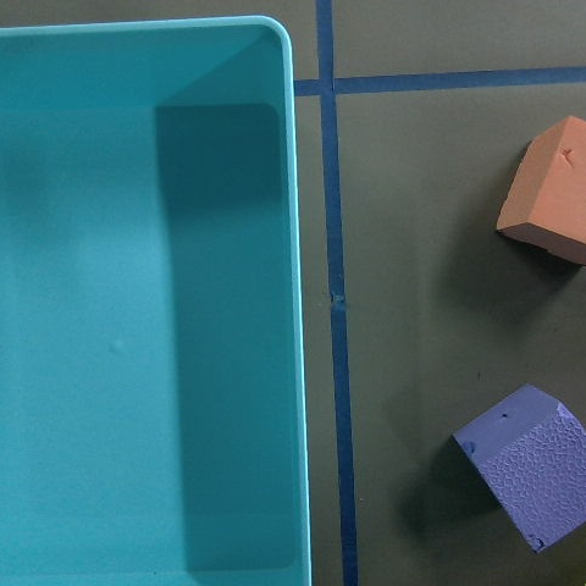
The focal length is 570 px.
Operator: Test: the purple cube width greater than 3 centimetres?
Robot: yes
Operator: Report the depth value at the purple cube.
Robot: ~30.9 centimetres
